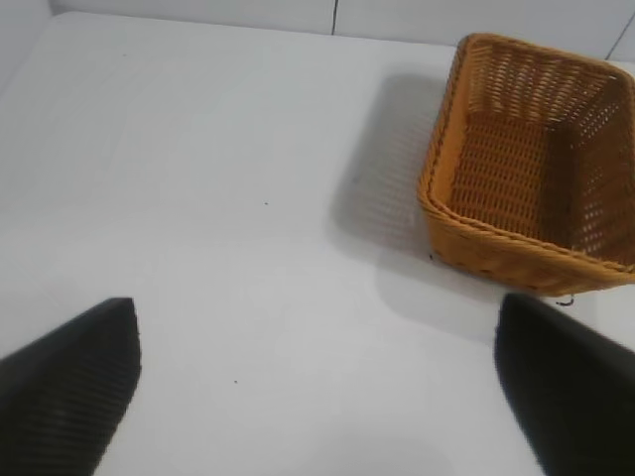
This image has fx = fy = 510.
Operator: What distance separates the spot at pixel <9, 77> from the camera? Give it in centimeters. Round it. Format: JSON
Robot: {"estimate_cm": 57}
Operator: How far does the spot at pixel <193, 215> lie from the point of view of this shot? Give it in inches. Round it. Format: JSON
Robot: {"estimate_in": 19}
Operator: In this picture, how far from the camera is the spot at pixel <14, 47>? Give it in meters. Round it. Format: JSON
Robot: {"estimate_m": 0.58}
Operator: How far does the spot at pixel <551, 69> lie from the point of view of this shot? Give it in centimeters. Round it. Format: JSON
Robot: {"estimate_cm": 54}
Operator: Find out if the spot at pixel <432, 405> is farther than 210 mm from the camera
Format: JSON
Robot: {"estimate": true}
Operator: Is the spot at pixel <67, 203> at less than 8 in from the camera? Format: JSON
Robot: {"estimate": false}
